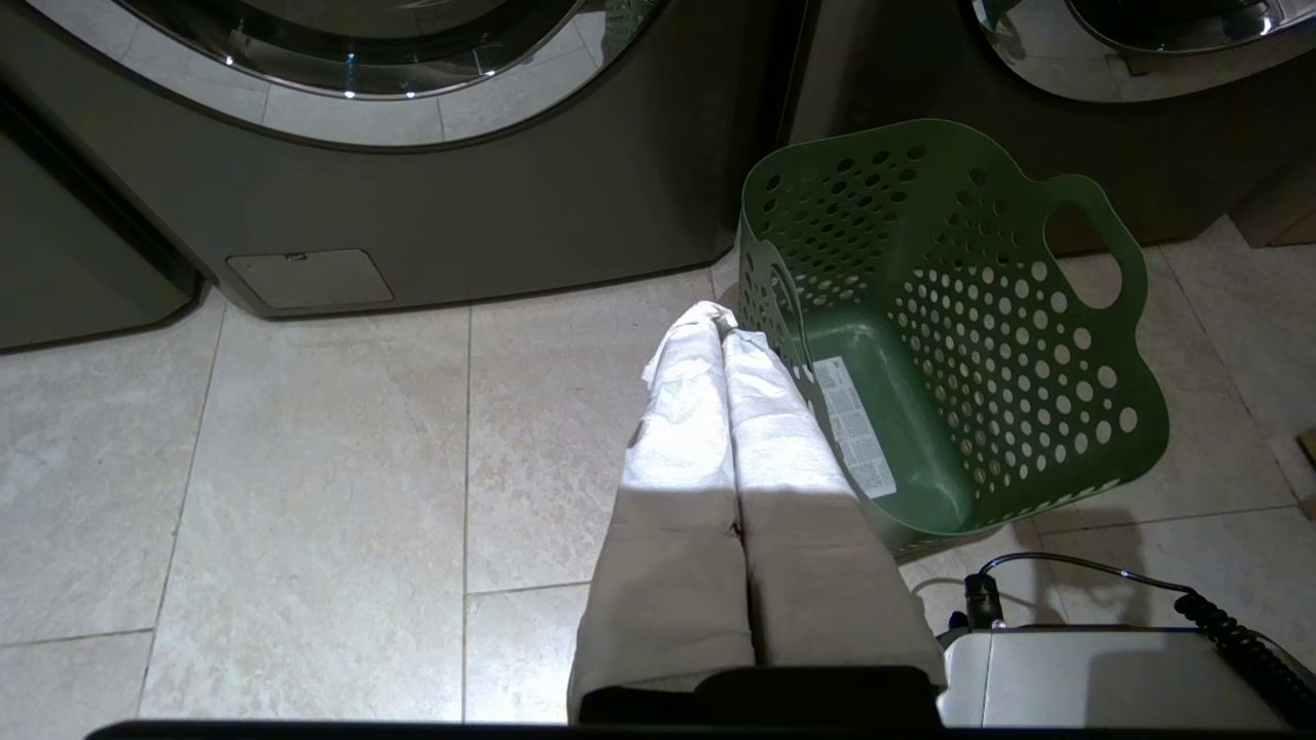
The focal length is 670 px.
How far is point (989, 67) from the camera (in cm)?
64.6
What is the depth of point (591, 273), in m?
0.892
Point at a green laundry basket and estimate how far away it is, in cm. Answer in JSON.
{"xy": [916, 309], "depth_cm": 82.1}
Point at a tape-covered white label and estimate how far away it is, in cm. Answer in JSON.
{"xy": [851, 428], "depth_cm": 84.3}
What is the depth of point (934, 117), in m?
0.708
